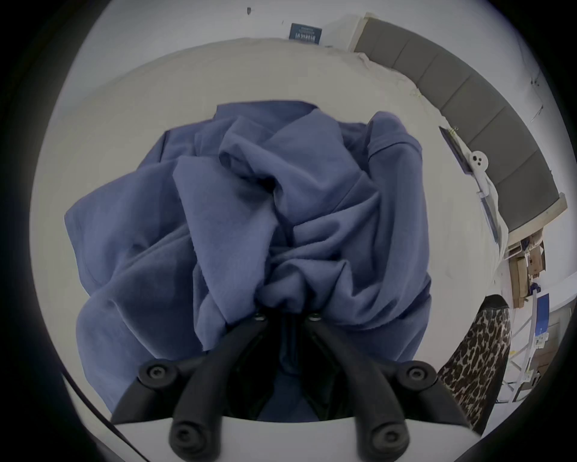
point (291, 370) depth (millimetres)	84
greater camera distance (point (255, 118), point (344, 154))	point (255, 118)
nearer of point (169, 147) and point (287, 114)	point (169, 147)
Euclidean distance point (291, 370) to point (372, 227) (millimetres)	103
